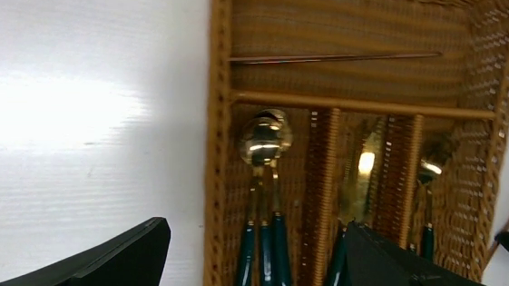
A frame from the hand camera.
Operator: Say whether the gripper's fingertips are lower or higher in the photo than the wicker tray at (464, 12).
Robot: lower
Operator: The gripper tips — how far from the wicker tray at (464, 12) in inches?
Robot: 14.0 inches
